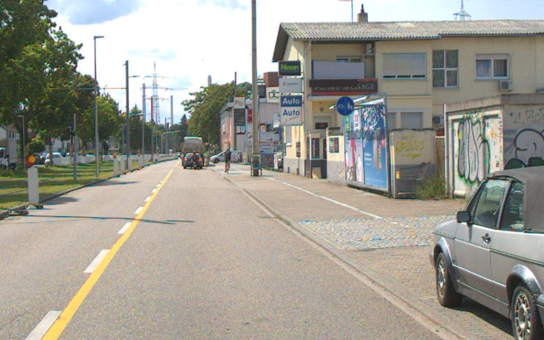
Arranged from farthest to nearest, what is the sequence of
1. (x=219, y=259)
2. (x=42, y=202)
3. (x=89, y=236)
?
(x=42, y=202) > (x=89, y=236) > (x=219, y=259)

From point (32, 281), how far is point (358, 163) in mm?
24577

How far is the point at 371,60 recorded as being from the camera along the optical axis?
52.5 m

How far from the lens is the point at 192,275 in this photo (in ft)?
38.6

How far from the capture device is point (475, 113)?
1013 inches

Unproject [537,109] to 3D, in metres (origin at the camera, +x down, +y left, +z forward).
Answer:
(-1.44, -6.59, 23.69)

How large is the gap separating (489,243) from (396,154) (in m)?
21.1

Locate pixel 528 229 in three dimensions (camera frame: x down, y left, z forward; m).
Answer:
(0.47, -2.10, 7.81)

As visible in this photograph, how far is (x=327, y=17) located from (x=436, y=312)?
4878 cm

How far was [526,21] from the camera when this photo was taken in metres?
54.0

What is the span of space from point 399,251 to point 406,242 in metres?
1.41

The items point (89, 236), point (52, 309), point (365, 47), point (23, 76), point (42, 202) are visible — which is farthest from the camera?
point (23, 76)

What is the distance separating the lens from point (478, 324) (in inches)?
342

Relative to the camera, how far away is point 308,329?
27.3ft

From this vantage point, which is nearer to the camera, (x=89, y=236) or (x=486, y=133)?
(x=89, y=236)

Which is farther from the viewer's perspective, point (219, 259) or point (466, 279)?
point (219, 259)

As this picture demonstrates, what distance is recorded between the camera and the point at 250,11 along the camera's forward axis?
5593cm

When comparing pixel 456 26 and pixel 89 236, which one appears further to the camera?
pixel 456 26

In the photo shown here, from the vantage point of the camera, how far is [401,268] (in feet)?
41.3

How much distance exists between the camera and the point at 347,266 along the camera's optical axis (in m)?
13.1

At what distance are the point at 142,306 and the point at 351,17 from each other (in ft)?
161

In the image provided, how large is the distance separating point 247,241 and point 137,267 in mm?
4255

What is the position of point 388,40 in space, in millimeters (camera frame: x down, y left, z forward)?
(-6733, -6370, 51597)
